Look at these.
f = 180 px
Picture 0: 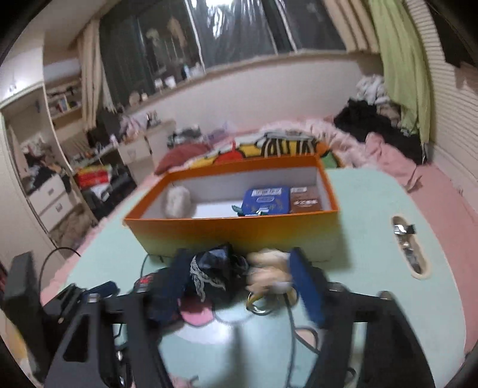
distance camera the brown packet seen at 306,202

22.9 centimetres

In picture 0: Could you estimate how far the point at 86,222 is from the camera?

144.6 centimetres

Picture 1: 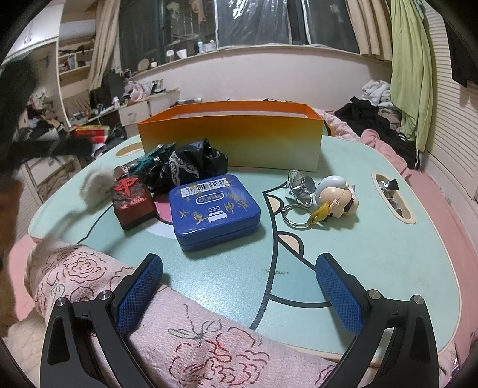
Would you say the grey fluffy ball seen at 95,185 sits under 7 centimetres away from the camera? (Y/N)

N

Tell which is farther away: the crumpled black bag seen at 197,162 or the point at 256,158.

the point at 256,158

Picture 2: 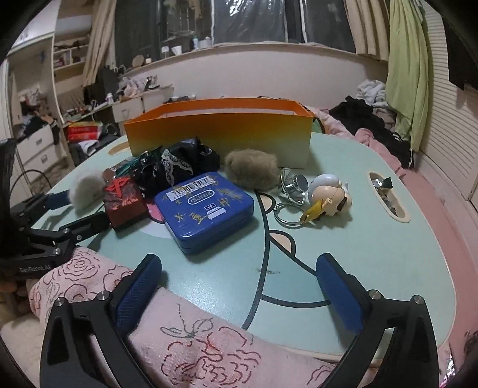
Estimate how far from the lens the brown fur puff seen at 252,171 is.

17.3 centimetres

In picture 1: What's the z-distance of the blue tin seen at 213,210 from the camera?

13.5 centimetres

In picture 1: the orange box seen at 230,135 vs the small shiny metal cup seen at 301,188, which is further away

the orange box

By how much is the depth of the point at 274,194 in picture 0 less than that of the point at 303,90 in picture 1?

87.8 centimetres

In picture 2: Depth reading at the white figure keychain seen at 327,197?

13.9 centimetres

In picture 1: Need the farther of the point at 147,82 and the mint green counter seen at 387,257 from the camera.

the point at 147,82

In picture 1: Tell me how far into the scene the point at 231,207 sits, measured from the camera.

13.6 centimetres

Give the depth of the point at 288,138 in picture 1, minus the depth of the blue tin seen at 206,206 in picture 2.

5.2 centimetres

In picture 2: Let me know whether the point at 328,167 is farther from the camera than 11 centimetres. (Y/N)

Y

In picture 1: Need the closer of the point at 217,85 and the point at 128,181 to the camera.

the point at 128,181

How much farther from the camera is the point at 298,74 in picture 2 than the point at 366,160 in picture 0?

57.0 centimetres

